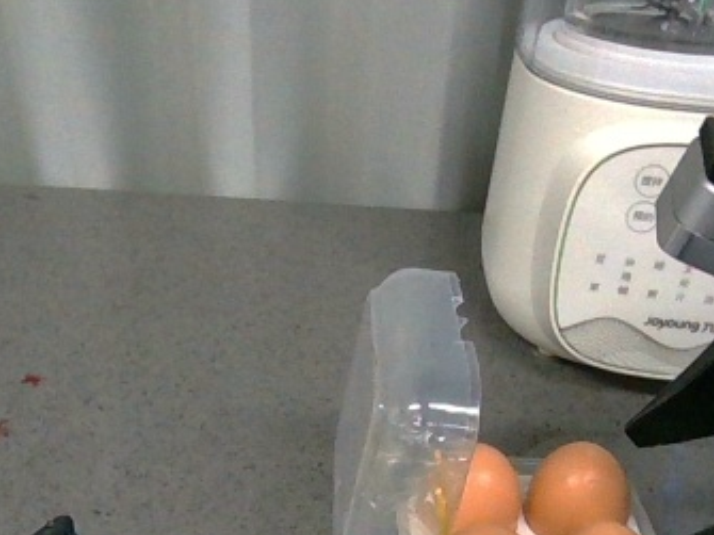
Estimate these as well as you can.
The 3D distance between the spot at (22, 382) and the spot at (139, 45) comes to thirty-two centimetres.
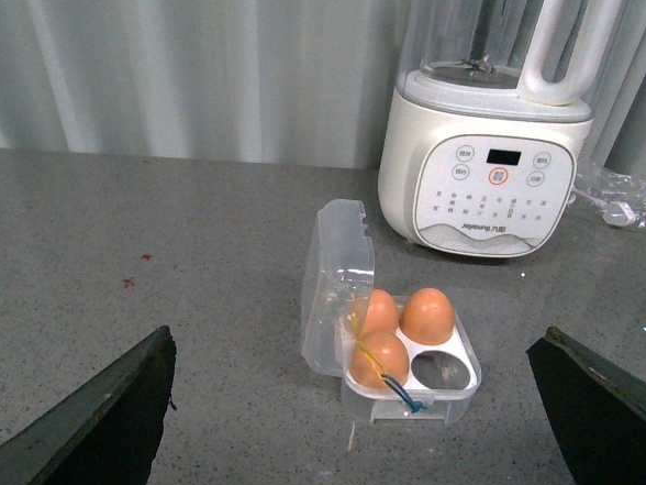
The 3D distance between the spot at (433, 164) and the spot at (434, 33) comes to seventeen centimetres.
